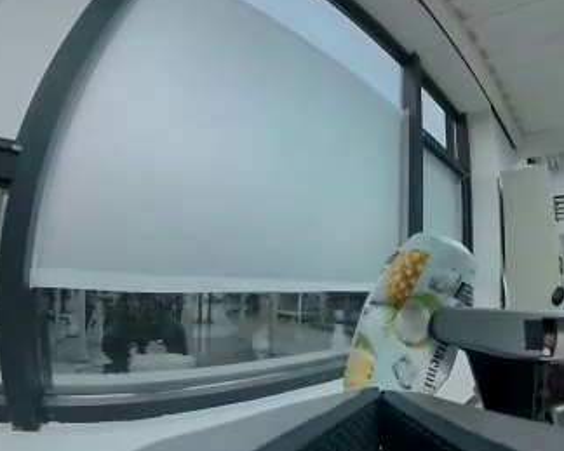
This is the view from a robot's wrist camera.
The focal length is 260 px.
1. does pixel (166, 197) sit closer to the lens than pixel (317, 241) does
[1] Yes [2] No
[1]
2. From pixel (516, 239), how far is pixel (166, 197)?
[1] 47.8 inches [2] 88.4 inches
[2]
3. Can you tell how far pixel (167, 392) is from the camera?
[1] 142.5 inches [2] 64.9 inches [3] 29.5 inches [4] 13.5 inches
[3]
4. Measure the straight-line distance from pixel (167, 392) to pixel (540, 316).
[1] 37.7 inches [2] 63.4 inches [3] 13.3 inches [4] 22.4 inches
[1]
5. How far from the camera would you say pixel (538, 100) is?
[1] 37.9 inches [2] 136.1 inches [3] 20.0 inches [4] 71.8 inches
[4]
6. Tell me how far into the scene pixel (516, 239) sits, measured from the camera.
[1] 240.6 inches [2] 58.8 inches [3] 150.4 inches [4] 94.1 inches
[2]
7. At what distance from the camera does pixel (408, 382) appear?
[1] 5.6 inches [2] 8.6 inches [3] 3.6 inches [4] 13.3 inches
[1]
